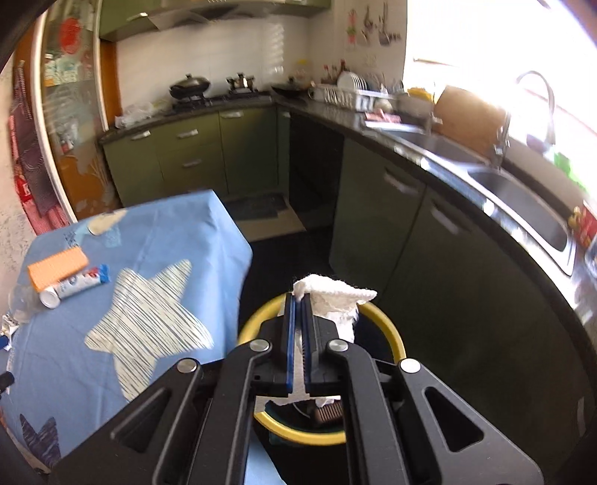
**What is the direct line distance between the spot at column 462, row 331 and the spot at column 246, row 371 in centimetres?**
approximately 57 centimeters

**Please tell me the depth of the spot at column 462, row 331 as seen from the camera. In centimetres, please.**
approximately 42 centimeters

**camera to the spot at column 190, row 338 distance pls
In centimetres, please.**
approximately 24 centimeters

